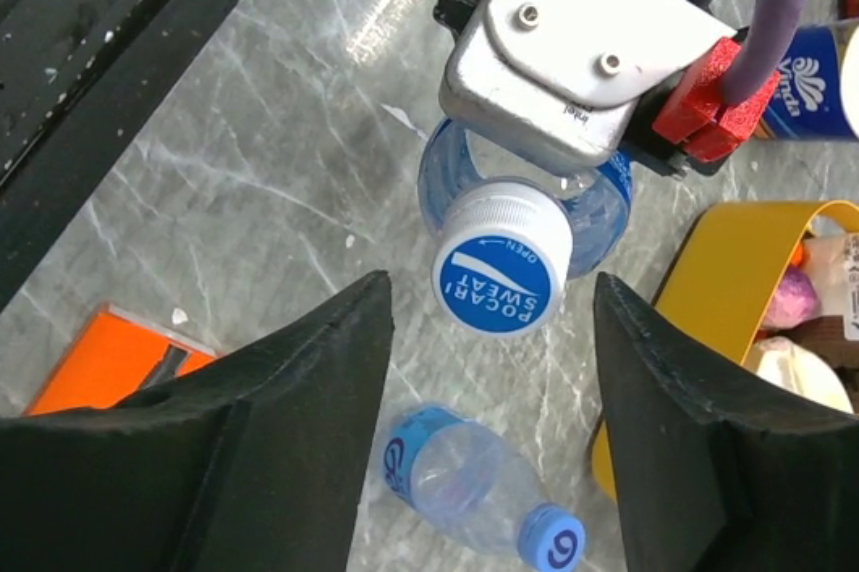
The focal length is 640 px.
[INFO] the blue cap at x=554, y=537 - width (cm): 3.3
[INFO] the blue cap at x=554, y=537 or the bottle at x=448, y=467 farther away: bottle
